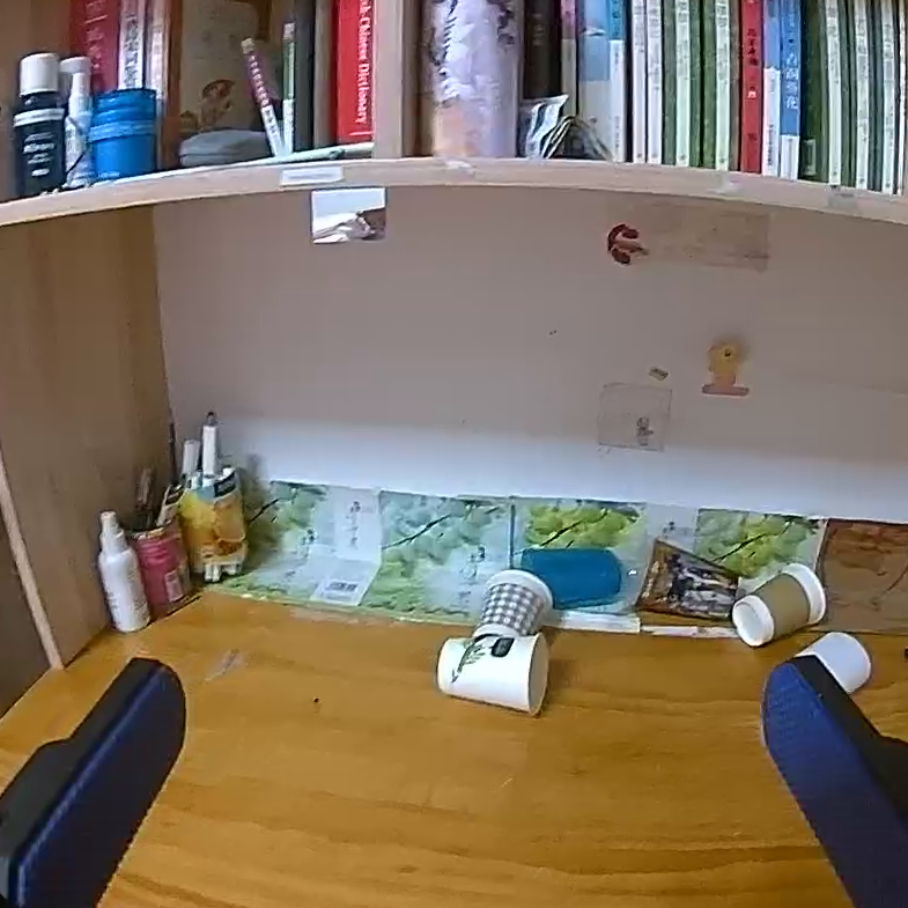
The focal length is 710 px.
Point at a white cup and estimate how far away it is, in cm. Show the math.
Pixel: (493, 670)
Edges: (437, 665), (546, 676)
Size in the image = sqrt((546 - 437)^2 + (676 - 665)^2) = 110 px
True size ≈ 9.5 cm
Depth = focal length * true size / size in the image = 710 * 9.5 / 110 = 61.3 cm
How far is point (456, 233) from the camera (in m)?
0.696
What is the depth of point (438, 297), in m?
0.723
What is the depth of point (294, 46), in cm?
51.4
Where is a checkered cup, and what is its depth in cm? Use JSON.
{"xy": [518, 602], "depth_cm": 67.0}
